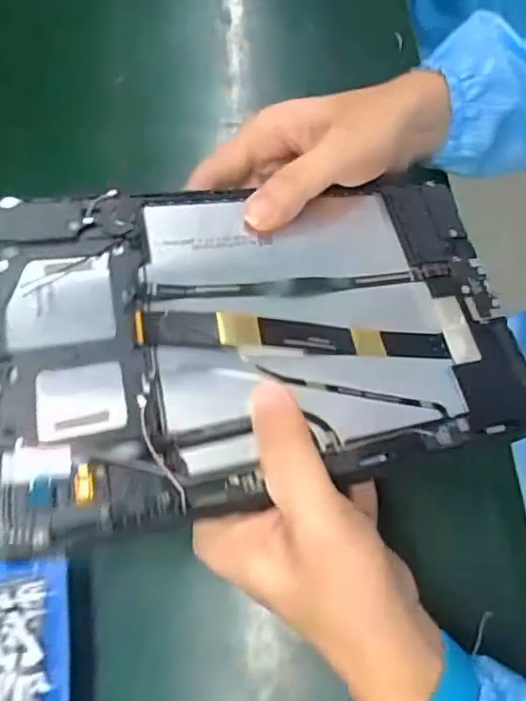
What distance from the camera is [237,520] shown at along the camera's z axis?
25.2 centimetres

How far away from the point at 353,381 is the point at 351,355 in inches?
0.50

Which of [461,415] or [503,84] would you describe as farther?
[503,84]

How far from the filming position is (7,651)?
0.343 m

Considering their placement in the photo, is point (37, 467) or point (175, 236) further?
point (175, 236)

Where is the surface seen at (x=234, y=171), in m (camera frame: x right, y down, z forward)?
(-0.014, -0.100, 0.313)

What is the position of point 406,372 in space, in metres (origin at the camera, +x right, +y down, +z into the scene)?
(0.070, 0.009, 0.274)

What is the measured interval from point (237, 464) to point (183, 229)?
0.380 feet

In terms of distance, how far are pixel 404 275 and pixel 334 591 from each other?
15.3 cm

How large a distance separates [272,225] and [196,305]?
57 mm

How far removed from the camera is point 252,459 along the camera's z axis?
0.244 m

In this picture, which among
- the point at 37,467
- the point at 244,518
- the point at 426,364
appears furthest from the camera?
the point at 426,364

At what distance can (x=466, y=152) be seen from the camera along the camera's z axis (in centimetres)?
35.6

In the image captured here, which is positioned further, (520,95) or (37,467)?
(520,95)

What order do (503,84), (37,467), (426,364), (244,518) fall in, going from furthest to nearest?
(503,84) → (426,364) → (244,518) → (37,467)

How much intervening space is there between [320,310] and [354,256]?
1.59 inches

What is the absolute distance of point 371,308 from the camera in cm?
28.7

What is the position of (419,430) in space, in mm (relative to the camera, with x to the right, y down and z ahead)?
(72, 34, 260)

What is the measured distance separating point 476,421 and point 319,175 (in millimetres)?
141

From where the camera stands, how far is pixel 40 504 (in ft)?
0.733

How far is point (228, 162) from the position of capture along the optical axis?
12.22 inches

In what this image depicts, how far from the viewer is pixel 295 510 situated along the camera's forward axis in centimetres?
23.3

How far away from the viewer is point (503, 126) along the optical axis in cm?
34.6
